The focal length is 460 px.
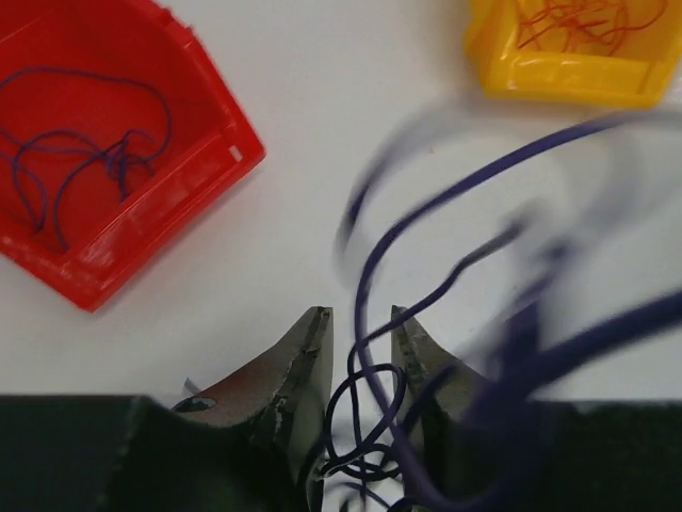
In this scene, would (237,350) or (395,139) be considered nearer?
(237,350)

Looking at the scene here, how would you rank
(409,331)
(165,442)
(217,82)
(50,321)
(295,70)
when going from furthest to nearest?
1. (295,70)
2. (50,321)
3. (217,82)
4. (409,331)
5. (165,442)

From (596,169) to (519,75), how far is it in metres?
0.088

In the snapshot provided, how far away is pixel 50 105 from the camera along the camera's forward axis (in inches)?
10.73

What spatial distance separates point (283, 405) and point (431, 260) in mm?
210

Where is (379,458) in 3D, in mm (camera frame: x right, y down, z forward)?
(20, 104, 236)

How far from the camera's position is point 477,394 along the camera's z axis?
0.077m

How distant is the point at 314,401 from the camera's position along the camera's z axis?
0.343 feet

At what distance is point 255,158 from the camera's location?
24.5 cm

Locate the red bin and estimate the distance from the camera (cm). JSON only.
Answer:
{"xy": [164, 230], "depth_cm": 22.8}

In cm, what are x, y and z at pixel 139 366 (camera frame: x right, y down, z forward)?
(-10.2, 5.6, 23.9)

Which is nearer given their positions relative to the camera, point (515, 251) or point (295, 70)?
point (515, 251)

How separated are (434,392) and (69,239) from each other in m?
0.235

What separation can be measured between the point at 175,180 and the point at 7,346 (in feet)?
0.388

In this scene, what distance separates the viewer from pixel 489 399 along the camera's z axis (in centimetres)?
7.5

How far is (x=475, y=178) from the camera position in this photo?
0.958ft

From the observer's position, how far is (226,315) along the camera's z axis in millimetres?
251

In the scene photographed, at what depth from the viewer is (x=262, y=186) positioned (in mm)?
275

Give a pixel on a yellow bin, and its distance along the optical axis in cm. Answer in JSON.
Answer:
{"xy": [569, 80], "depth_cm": 27.9}
